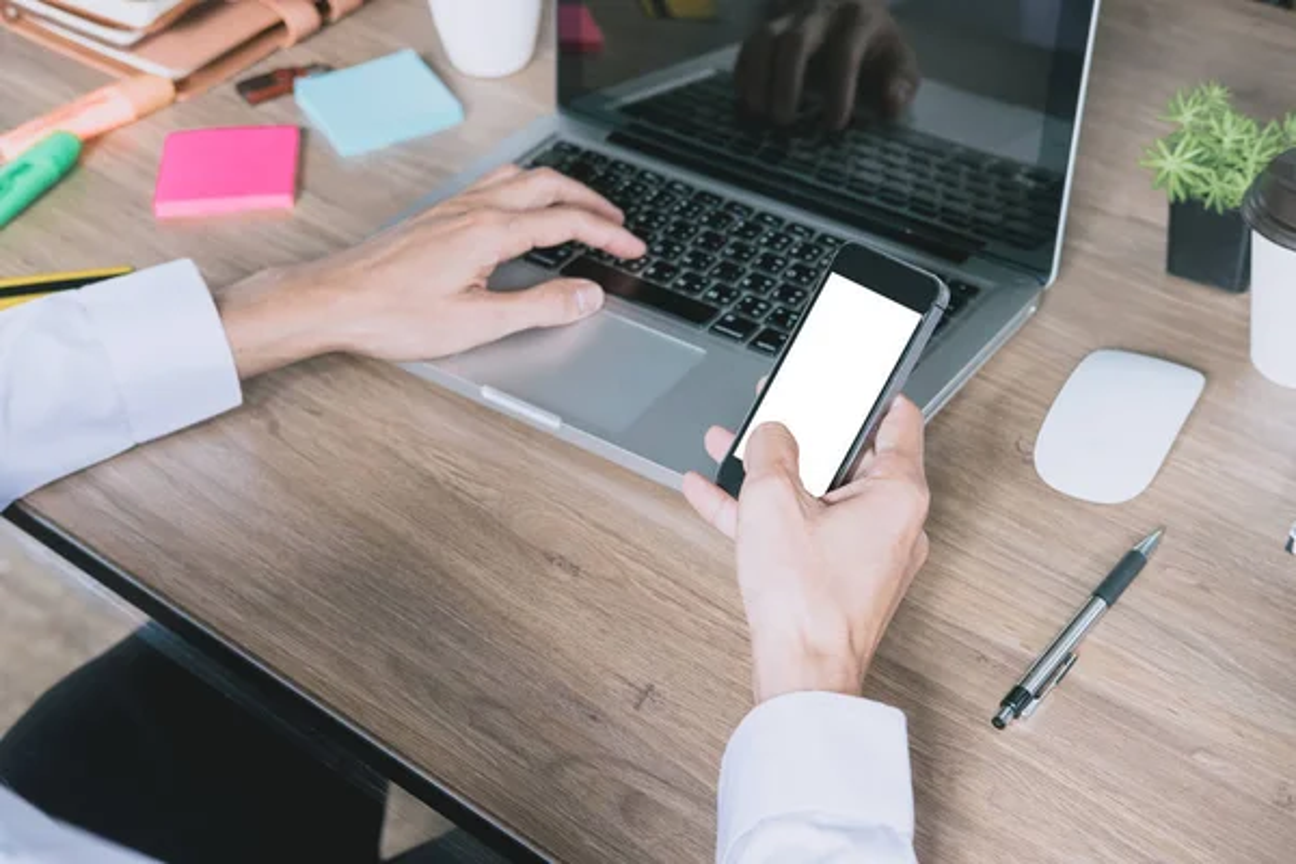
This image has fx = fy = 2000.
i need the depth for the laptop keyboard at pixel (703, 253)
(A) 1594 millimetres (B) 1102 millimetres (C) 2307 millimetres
B
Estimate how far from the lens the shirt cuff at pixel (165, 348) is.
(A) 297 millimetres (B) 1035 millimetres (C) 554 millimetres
B
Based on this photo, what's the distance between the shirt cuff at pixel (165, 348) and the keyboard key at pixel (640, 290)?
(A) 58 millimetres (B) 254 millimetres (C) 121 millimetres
B
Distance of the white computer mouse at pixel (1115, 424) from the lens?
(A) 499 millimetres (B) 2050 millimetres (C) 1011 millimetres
C
